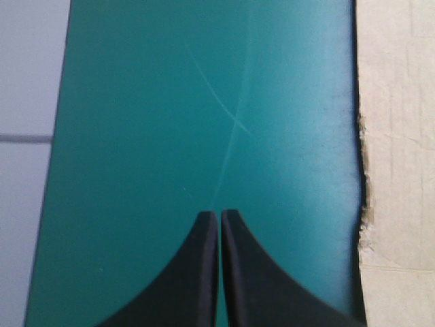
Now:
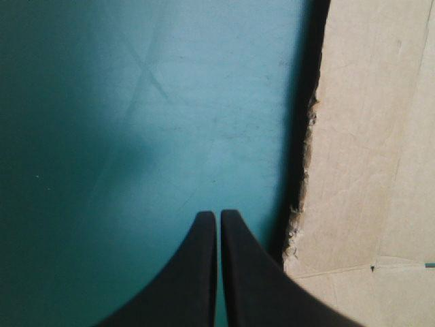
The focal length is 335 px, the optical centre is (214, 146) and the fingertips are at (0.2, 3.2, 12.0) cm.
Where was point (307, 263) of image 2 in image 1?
[386, 257]
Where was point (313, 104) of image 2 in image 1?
[360, 119]
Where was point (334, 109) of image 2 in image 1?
[385, 120]
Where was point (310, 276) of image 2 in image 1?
[392, 269]
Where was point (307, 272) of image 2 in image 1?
[387, 265]
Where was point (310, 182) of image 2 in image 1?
[373, 183]
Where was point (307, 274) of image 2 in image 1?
[388, 267]
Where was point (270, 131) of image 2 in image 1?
[335, 148]
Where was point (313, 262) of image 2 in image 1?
[394, 256]
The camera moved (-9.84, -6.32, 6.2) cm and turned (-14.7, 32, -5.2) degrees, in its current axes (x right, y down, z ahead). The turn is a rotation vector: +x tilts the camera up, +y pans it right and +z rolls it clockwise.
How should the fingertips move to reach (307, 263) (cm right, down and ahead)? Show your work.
Same point in image 1: (386, 257)
Lens distortion: small
With the camera's turn undone = (386, 257) rotated by (14.7, -32, 5.2) degrees = (177, 164)
Disparity in x = 177 − 307 = -130 px
Pixels from centre = 177 − 214 = -37 px
Depth = (focal length × move right − pixels from centre × move ahead) / disparity = (335 × (-9.84) − (-37) × 6.2) / (-130) = (-3296.4 − (-229.4)) / (-130) = -3067 / (-130) = 23.6 cm
Right of the camera = (x − centre x) × depth / focal length = (307 − 214) × 23.6 / 335 = 6.6 cm
Down from the camera = (y − centre y) × depth / focal length = (263 − 146) × 23.6 / 335 = 8.2 cm
Offset = (right, down, depth) − fingertips = (6.6, 8.2, 23.6) − (0.2, 3.2, 12.0) = (6.4, 5.0, 11.6) cm
Would the fingertips close on that exact spot? no
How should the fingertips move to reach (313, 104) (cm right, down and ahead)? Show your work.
Same point in image 1: (360, 119)
Lens distortion: small
With the camera's turn undone = (360, 119) rotated by (14.7, -32, 5.2) degrees = (171, 37)
Disparity in x = 171 − 313 = -142 px
Pixels from centre = 171 − 214 = -43 px
Depth = (focal length × move right − pixels from centre × move ahead) / disparity = (335 × (-9.84) − (-43) × 6.2) / (-142) = (-3296.4 − (-266.6)) / (-142) = -3029.8 / (-142) = 21.3 cm
Right of the camera = (x − centre x) × depth / focal length = (313 − 214) × 21.3 / 335 = 6.3 cm
Down from the camera = (y − centre y) × depth / focal length = (104 − 146) × 21.3 / 335 = -2.7 cm
Offset = (right, down, depth) − fingertips = (6.3, -2.7, 21.3) − (0.2, 3.2, 12.0) = (6.1, -5.9, 9.3) cm
Would the fingertips close on that exact spot? no
